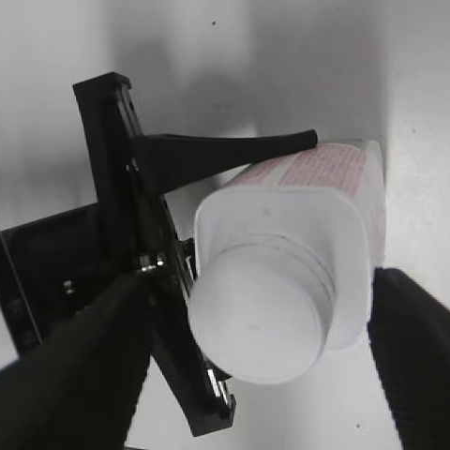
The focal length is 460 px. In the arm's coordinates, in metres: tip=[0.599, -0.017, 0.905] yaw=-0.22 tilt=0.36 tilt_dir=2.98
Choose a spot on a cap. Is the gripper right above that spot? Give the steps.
Cap: at (260, 323)
Going straight down, the gripper lands at: (262, 304)
Offset right in the picture ≈ 0.002 m
Offset up in the picture ≈ -0.001 m
Picture right, in the arm's axes = (cos(yaw), sin(yaw)) = (cos(-0.22), sin(-0.22)) = (0.976, -0.218)
Picture up, in the arm's axes = (-sin(yaw), cos(yaw)) = (0.218, 0.976)
Move = offset right × picture right + offset up × picture up = 0.002 × (0.976, -0.218) + (-0.001) × (0.218, 0.976) = (0.002, -0.001) m
New position = tip + move = (0.599, -0.017) + (0.002, -0.001) = (0.601, -0.018) m
Distance to move = √(0.002² + (-0.001)²) = 0.002 m
Lined up (within 0.02 m)? 0.002 < 0.02, so yes
